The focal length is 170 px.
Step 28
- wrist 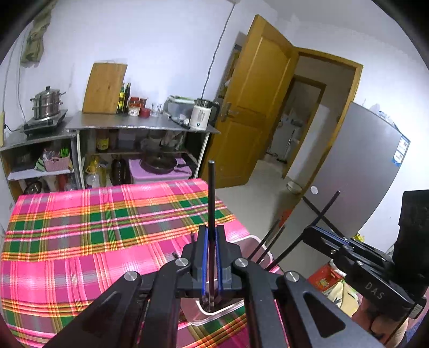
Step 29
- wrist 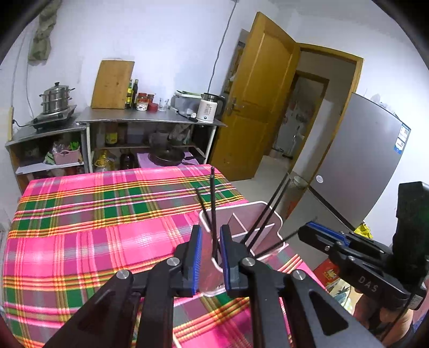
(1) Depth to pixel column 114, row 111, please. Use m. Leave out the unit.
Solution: 1.05
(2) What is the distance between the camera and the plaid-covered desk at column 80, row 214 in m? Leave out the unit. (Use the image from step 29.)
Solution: 0.31
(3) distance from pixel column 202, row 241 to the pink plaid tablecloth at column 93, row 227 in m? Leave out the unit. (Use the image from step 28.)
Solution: 0.38
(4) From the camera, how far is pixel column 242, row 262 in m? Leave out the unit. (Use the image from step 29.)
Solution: 0.08
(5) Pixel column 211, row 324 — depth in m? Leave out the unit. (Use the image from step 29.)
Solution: 0.22
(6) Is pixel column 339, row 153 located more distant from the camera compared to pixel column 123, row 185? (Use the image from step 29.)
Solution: yes
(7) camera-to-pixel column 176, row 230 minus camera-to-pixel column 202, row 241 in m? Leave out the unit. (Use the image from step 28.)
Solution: 0.32
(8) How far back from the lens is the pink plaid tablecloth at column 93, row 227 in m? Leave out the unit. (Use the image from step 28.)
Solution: 0.33
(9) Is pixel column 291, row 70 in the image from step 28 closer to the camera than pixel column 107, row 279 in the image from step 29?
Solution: no
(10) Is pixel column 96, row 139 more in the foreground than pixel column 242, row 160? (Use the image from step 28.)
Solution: yes
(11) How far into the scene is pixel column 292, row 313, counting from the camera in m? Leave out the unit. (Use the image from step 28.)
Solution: 0.05
